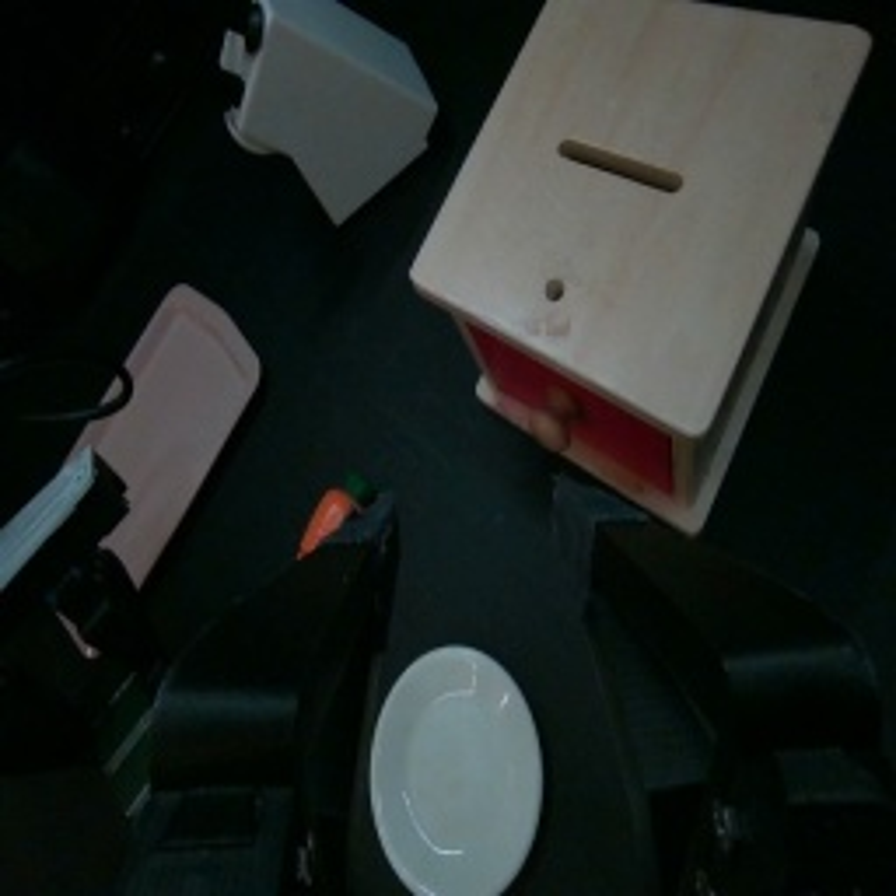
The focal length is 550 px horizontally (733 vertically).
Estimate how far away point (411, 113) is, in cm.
42.3
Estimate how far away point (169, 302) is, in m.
0.53
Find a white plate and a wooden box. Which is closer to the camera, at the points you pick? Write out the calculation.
White plate: at (456, 761), depth ≈ 30.4 cm
Wooden box: at (621, 250), depth ≈ 22.6 cm
Compare the depths: 22.6 < 30.4
Answer: wooden box
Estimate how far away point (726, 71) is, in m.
0.23
